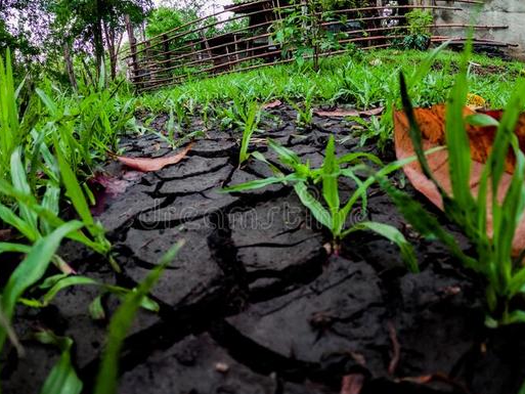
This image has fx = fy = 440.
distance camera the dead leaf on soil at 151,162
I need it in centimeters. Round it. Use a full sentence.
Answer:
The dead leaf on soil at 151,162 is at a depth of 54 centimetres.
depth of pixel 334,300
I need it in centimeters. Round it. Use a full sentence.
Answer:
In camera coordinates, pixel 334,300 has a depth of 31 centimetres.
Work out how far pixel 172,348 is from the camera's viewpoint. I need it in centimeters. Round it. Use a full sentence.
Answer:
Along the camera's viewing axis, pixel 172,348 is 29 centimetres out.
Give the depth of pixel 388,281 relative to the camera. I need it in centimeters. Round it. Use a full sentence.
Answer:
Pixel 388,281 lies at roughly 31 centimetres from the camera.
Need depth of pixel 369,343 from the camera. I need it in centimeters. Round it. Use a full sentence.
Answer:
Relative to the camera, pixel 369,343 sits at a depth of 28 centimetres.
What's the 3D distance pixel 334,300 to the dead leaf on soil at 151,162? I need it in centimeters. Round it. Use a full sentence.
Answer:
Between pixel 334,300 and the dead leaf on soil at 151,162, the distance is 32 centimetres.
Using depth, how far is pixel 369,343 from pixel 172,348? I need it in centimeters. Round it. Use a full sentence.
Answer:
The real-world distance between pixel 369,343 and pixel 172,348 is approximately 13 centimetres.
